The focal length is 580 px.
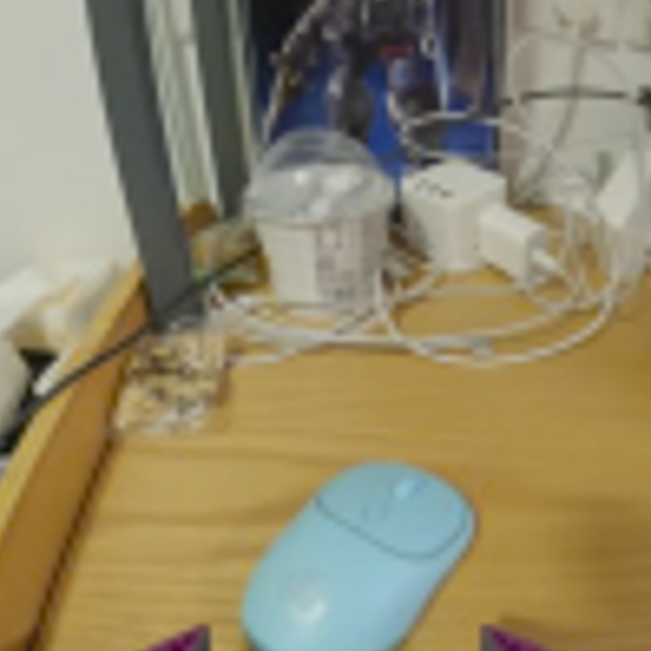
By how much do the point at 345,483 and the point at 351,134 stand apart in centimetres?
29.0

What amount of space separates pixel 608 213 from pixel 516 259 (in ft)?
0.24

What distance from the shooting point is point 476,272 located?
0.41 m

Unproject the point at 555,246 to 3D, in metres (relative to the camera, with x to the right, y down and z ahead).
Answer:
(0.179, -0.066, 0.425)

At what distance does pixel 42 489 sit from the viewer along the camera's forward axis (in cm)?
24.1

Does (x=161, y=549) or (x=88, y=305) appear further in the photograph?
(x=88, y=305)

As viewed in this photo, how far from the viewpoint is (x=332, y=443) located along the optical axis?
0.953 feet

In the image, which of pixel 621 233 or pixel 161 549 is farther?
pixel 621 233

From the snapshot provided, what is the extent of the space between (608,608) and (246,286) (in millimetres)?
307

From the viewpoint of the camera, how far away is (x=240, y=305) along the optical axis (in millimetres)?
384

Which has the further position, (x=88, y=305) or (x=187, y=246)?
(x=88, y=305)

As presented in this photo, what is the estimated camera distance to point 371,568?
0.20 metres

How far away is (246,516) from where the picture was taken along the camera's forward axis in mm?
257

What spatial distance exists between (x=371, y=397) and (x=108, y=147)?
1.278ft

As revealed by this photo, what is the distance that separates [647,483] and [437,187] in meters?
0.25

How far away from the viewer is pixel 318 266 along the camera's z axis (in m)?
0.35

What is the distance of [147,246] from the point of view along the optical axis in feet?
1.12

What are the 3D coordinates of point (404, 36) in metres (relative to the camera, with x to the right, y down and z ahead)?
(0.056, -0.215, 0.382)

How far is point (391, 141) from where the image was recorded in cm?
43.2

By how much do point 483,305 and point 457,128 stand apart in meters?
0.15

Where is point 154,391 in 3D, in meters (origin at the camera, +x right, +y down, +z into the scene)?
(-0.096, 0.035, 0.312)

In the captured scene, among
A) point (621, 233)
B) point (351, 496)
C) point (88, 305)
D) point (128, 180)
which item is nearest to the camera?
point (351, 496)

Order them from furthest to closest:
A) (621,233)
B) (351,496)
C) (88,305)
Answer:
(88,305)
(621,233)
(351,496)
